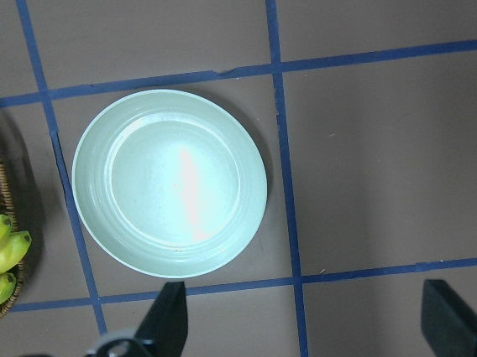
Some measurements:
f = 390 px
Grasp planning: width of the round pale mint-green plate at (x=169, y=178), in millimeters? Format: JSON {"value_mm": 198}
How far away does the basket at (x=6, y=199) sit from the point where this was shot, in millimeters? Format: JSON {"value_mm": 392}
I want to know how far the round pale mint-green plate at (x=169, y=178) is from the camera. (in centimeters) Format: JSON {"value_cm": 41.7}
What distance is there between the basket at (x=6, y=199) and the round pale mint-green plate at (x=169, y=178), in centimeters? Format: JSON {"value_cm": 16.1}
